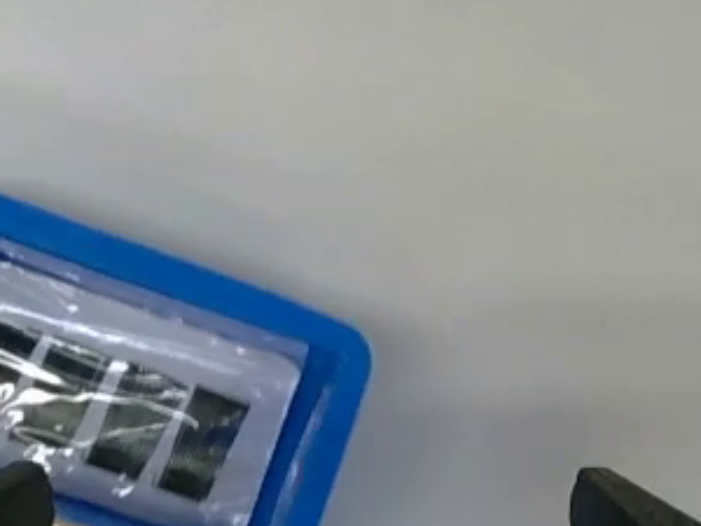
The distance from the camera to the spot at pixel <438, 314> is 39.1 centimetres.
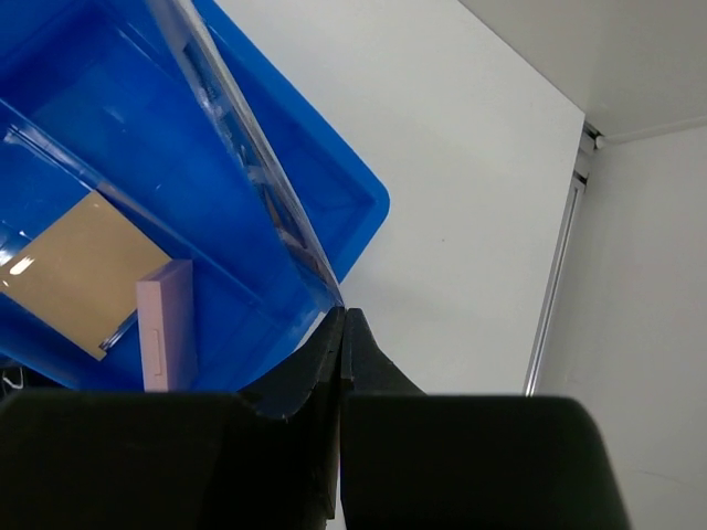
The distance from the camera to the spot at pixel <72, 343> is 23.3 centimetres.
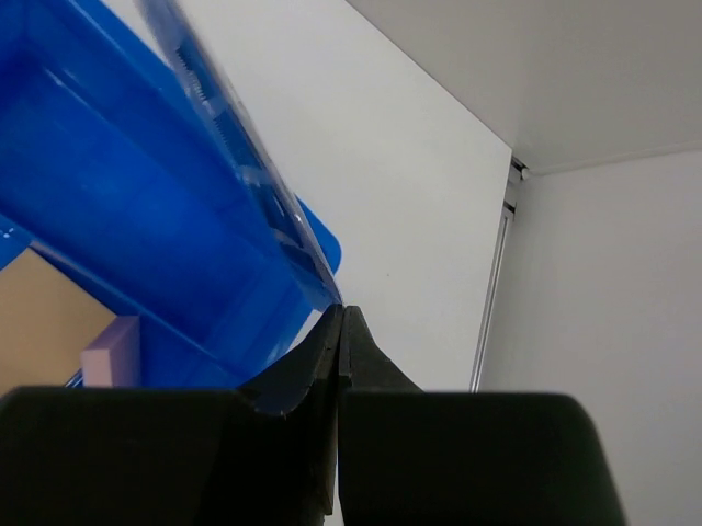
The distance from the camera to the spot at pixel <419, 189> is 42.4 centimetres.
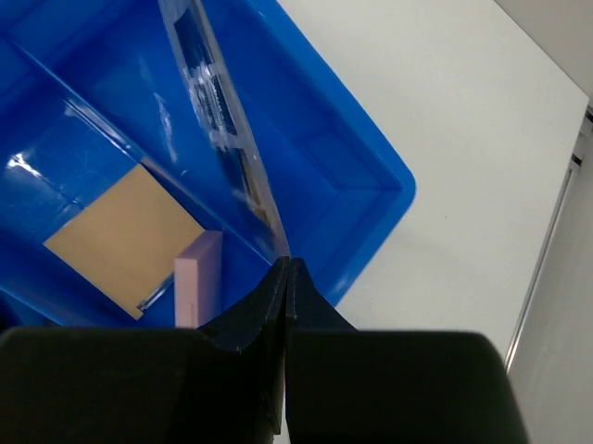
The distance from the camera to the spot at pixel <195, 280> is 18.2 centimetres.
